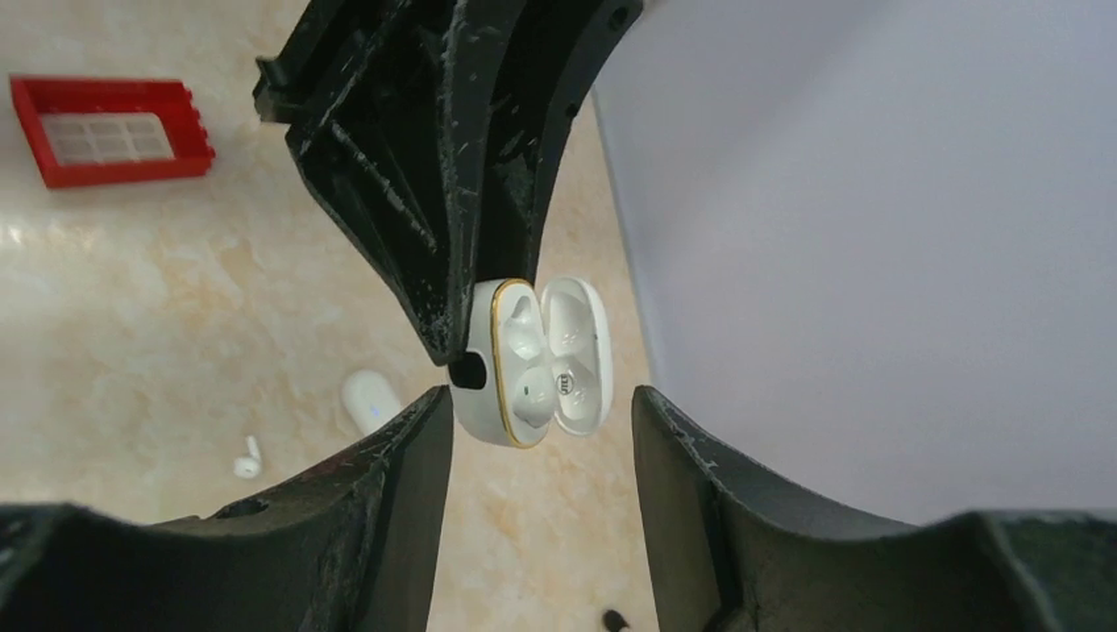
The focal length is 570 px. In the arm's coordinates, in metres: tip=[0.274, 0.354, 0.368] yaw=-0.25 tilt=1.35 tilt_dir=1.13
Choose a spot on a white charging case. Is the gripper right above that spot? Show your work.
White charging case: pixel (532, 332)
Spot straight below the gripper: (478, 419)
Offset right in the picture ≈ 0.006 m
Offset up in the picture ≈ 0.025 m
Picture right, in the arm's axes = (cos(yaw), sin(yaw)) = (cos(-0.25), sin(-0.25)) = (0.969, -0.247)
Picture up, in the arm's axes = (-sin(yaw), cos(yaw)) = (0.247, 0.969)
Move = offset right × picture right + offset up × picture up = 0.006 × (0.969, -0.247) + 0.025 × (0.247, 0.969) = (0.012, 0.023) m
Target = tip + move = (0.274, 0.354) + (0.012, 0.023) = (0.286, 0.377) m
Length of the move = √(0.012² + 0.023²) = 0.026 m
Lined up (within 0.02 m)? 0.026 ≥ 0.02, so no
